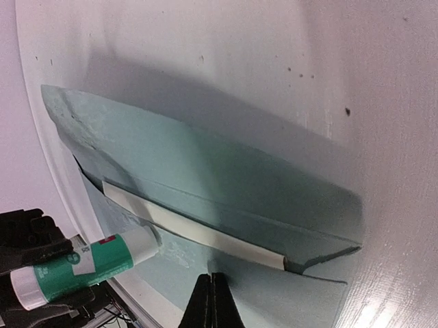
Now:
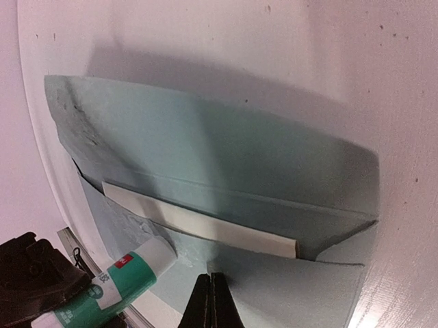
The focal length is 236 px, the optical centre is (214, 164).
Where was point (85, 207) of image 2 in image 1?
[91, 217]
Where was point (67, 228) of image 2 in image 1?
[78, 236]
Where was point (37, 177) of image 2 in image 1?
[46, 188]
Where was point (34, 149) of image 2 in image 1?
[42, 162]
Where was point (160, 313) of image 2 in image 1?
[164, 313]
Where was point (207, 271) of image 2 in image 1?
on the gripper
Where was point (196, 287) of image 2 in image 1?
on the gripper
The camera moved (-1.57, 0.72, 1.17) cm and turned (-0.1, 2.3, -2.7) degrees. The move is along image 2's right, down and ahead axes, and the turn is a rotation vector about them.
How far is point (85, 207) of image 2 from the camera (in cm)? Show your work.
In image 1: (91, 217)
Lens distortion: too large to triangulate
Depth: about 23.4 cm
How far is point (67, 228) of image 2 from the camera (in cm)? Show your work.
In image 1: (78, 236)
Lens distortion: too large to triangulate
Depth: about 53.6 cm
